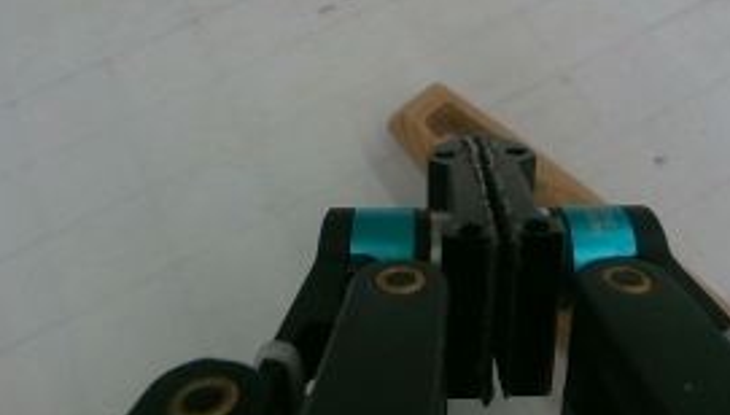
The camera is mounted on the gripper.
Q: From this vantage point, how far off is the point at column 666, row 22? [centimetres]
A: ~13.0 cm
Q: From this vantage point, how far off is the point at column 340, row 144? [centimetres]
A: ~13.1 cm
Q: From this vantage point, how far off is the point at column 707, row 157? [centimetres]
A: ~11.7 cm
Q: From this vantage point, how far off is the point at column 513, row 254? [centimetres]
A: ~7.4 cm
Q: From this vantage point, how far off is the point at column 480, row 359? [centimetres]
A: ~7.8 cm
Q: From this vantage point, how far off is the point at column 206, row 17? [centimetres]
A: ~15.0 cm
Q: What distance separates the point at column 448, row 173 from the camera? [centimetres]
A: ~9.2 cm
